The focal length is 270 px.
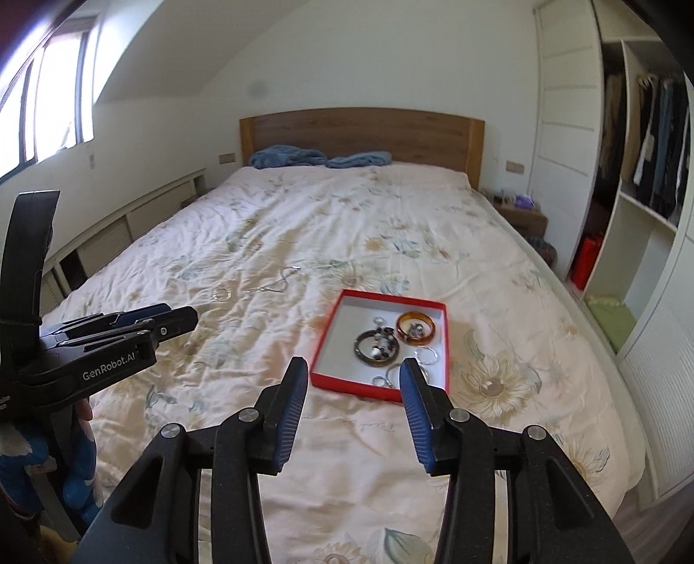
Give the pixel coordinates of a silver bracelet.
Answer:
(221, 294)

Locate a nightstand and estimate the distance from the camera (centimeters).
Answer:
(523, 217), 154.1 centimeters

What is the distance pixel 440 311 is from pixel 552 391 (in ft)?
0.884

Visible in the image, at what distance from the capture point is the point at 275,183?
4.671ft

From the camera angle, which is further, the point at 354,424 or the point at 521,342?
the point at 521,342

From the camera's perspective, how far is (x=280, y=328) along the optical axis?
50.3cm

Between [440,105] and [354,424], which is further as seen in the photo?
[440,105]

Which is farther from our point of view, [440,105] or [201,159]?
[201,159]

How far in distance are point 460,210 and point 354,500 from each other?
1174mm

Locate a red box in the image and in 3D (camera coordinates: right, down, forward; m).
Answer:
(326, 339), at (-0.047, 0.076, 0.465)

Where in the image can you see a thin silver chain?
(280, 283)

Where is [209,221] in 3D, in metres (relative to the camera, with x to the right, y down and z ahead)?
(-0.623, -0.319, 1.003)

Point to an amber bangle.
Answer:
[415, 329]

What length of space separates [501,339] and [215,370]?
527 millimetres

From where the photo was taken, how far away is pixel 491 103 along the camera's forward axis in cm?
140.4

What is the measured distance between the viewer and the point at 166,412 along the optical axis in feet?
1.037

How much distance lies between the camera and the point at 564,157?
118.6 centimetres

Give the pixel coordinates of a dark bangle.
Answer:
[376, 347]

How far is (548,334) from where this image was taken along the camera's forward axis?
0.443 meters

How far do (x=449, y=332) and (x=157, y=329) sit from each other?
46.7 cm

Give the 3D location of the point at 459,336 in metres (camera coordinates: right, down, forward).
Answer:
(0.198, 0.077, 0.474)

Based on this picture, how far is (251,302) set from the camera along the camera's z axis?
564 mm

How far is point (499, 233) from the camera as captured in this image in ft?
2.911
